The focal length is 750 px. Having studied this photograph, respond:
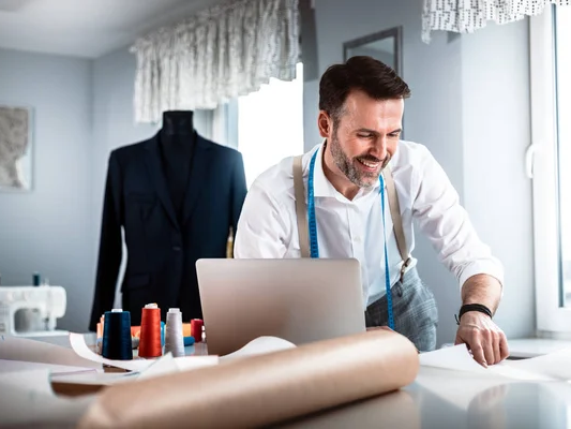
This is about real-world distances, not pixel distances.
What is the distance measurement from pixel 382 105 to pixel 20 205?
4.22m

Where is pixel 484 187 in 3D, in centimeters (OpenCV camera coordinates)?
(78, -11, 295)

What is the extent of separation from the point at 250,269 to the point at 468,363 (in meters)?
0.41

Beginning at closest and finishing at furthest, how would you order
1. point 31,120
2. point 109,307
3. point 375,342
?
point 375,342
point 109,307
point 31,120

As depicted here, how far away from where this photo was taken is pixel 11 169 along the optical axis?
543 cm

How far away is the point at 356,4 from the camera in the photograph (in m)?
3.36

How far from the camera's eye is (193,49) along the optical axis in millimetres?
4409

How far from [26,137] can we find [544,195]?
3.89 meters

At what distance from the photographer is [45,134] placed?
18.4 feet

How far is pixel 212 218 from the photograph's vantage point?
3.30 meters

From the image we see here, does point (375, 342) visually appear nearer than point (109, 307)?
Yes

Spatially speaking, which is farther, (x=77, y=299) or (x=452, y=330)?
(x=77, y=299)

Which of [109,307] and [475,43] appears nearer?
[475,43]

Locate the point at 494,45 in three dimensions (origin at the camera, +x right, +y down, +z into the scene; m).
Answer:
(0.83, -0.67, 2.99)

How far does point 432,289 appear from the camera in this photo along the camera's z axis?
2995mm

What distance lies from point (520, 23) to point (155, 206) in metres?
1.73

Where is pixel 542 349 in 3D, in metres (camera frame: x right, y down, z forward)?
(0.92, 0.48, 2.66)

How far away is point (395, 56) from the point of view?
10.3ft

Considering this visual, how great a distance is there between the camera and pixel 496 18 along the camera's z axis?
8.91 feet

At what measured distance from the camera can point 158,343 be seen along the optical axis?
62.8 inches

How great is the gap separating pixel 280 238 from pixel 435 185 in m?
0.45

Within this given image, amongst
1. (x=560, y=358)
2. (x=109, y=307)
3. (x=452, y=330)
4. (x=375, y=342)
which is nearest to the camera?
(x=375, y=342)

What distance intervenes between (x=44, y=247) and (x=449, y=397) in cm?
505
